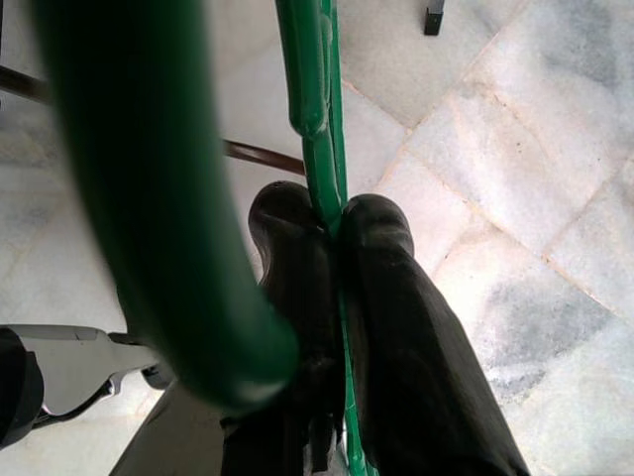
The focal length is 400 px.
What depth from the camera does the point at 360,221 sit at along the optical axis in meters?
0.082

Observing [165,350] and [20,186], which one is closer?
[165,350]

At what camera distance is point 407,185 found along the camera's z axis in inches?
24.68

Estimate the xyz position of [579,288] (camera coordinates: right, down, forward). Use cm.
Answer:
(40.5, 8.2, 62.1)

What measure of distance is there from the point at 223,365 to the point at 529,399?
0.698 meters

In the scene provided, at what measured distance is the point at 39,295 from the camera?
650mm

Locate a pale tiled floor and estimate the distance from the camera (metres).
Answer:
(516,179), 0.622 metres

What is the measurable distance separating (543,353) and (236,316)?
2.255ft

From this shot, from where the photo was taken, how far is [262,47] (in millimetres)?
631

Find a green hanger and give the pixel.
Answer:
[314,109]

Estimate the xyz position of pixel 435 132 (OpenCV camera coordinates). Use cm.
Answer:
(18.4, -15.9, 62.5)

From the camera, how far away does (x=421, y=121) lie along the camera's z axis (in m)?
0.626

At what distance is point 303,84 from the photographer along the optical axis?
2.63 inches

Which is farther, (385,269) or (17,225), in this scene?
(17,225)

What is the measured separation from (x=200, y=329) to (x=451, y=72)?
0.661m

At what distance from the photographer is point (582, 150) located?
0.619 metres

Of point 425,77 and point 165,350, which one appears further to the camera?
point 425,77

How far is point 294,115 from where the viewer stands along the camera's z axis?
72mm

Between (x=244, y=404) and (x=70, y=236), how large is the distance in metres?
0.696
